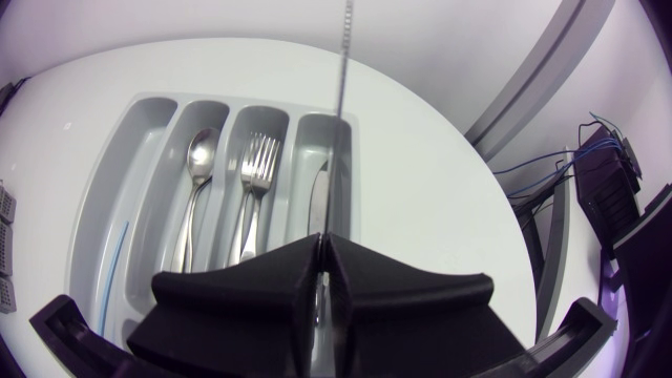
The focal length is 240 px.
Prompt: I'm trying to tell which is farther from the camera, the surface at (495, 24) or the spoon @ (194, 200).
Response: surface at (495, 24)

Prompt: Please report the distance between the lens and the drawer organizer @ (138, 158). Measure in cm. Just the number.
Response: 23.4

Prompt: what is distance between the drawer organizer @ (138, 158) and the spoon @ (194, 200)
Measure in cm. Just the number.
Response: 11.3

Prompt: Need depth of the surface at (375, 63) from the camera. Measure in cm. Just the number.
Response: 49.9

